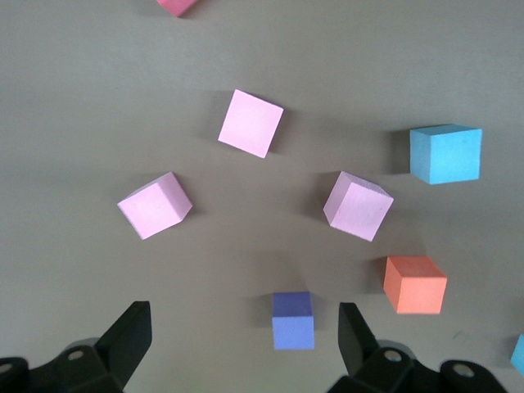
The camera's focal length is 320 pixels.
[INFO] the pink block at column 157, row 206 width estimate (cm): 8.1
[INFO] width of the cube at column 293, row 331 in scene (cm): 5.9
